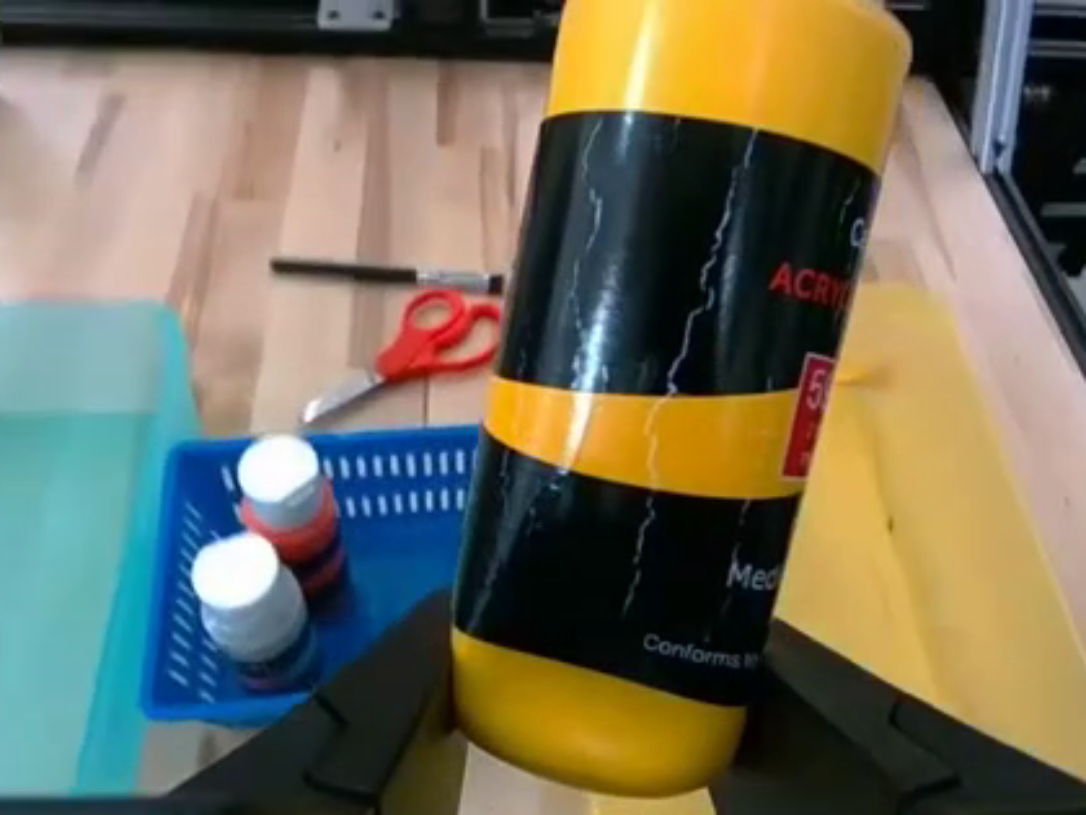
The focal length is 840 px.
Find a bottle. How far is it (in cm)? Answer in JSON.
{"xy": [720, 107], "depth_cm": 6.9}
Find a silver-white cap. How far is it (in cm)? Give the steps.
Pixel: (283, 482)
Edge pixels: (281, 435), (281, 529)
Apparent size = 529 − 435 = 94 px
True size ≈ 3.2 cm
Depth = focal length × true size / apparent size = 840 × 3.2 / 94 = 28.6 cm
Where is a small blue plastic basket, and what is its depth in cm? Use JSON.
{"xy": [399, 469], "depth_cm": 36.2}
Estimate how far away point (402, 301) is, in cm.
46.6
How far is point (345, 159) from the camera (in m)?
0.531
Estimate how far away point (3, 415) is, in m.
0.410
